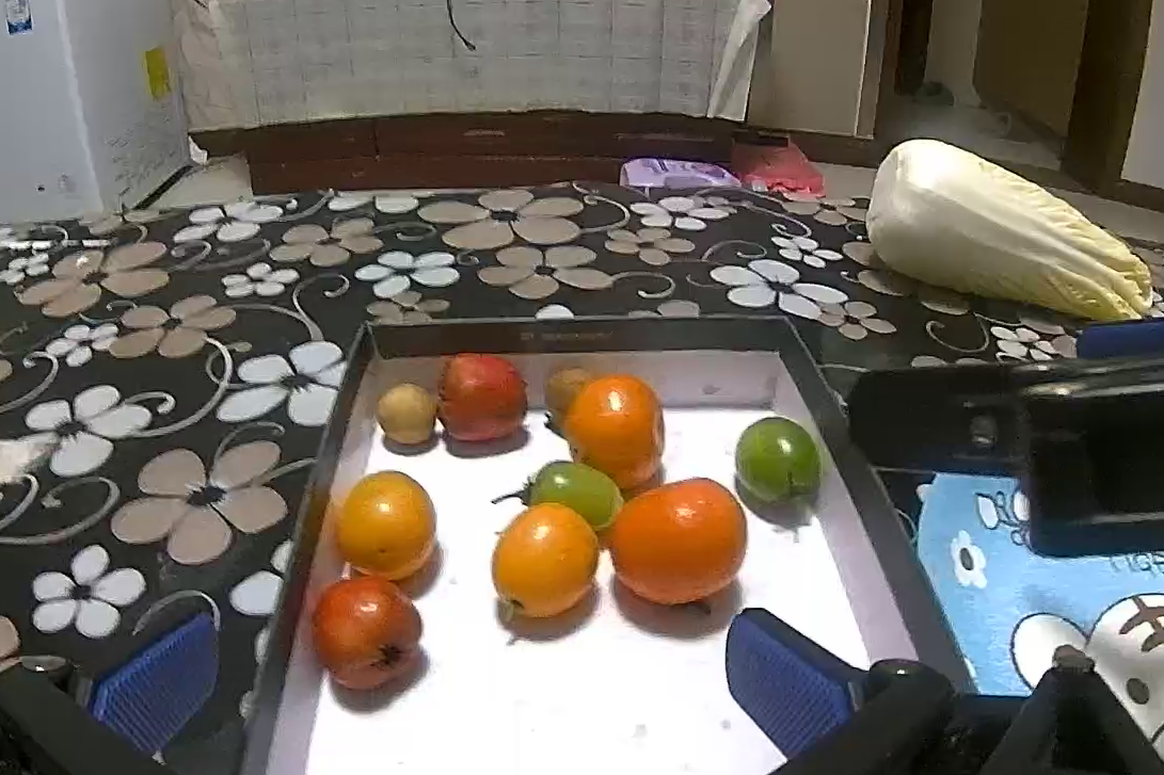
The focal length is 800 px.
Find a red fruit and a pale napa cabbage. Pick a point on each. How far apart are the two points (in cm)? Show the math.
Red fruit: pixel (483, 399), depth ≈ 29.3 cm
Pale napa cabbage: pixel (952, 221), depth ≈ 37.5 cm
Difference in the image plane ≈ 28.3 cm
Depth difference = 37.5 - 29.3 = 8.2 cm
Straight-line distance = √(difference in the image plane² + depth difference²) = √(28.3² + 8.2²) = 29.5 cm
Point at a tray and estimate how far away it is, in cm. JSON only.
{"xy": [590, 721], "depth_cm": 20.9}
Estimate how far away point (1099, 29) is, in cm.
177.2
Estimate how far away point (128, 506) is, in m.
0.291
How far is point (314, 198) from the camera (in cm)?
54.2
